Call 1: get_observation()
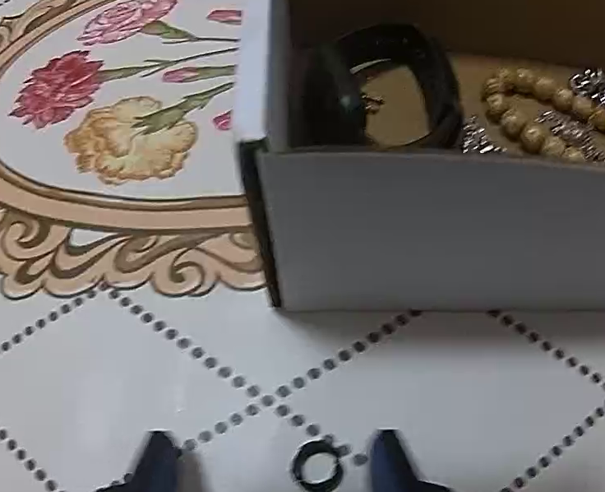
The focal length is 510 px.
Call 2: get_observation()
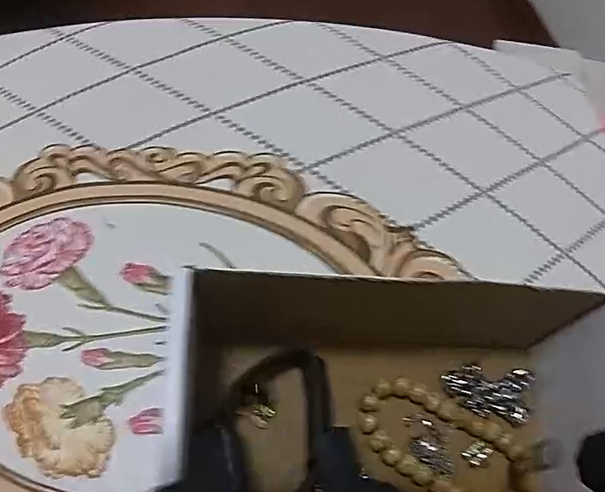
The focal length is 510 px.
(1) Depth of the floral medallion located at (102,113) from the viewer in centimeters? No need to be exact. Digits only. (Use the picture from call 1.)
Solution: 19
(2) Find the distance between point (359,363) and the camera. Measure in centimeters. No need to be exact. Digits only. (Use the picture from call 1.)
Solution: 14
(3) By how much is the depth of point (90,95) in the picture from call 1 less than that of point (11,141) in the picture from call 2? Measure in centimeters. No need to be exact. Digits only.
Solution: 6
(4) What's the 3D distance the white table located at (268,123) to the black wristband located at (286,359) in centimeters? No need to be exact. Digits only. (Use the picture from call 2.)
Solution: 14
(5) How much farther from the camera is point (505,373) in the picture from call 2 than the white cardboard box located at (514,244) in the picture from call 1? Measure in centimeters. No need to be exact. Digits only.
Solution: 13
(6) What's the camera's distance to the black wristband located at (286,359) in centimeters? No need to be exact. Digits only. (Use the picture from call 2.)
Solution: 21
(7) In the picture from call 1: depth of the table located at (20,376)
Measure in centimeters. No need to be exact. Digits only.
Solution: 13
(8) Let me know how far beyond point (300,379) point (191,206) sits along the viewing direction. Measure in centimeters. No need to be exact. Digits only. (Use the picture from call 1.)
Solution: 3
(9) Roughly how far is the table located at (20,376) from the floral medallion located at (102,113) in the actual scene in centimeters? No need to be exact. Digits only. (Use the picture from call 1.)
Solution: 11
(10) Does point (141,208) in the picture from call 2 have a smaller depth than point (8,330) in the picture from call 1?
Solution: Nope
